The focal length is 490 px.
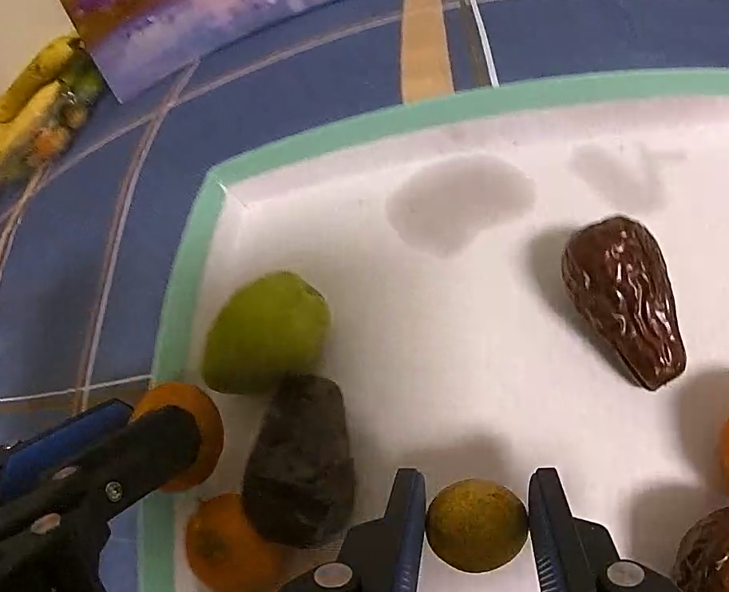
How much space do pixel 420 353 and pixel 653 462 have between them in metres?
0.087

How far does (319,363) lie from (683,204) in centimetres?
15.4

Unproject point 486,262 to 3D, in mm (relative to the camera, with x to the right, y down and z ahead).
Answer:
(45, -13, 177)

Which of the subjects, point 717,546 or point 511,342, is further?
point 511,342

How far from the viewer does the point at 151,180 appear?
0.994ft

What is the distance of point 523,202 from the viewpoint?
18.4 centimetres

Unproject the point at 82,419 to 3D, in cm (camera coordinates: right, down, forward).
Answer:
(-9.8, 3.7, 14.3)

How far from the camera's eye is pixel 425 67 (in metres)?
0.241

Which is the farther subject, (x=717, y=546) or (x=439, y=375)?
(x=439, y=375)

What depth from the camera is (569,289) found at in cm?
14.1

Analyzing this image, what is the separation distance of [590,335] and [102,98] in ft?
1.775

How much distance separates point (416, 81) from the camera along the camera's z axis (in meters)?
0.237

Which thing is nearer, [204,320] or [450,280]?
[450,280]

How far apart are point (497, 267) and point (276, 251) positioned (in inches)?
3.97

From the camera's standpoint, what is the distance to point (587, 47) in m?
0.213

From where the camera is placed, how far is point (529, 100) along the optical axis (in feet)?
0.600

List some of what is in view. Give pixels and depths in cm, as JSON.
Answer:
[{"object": "small yellow-green lime", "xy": [475, 525], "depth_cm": 10.5}]

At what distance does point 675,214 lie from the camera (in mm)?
156
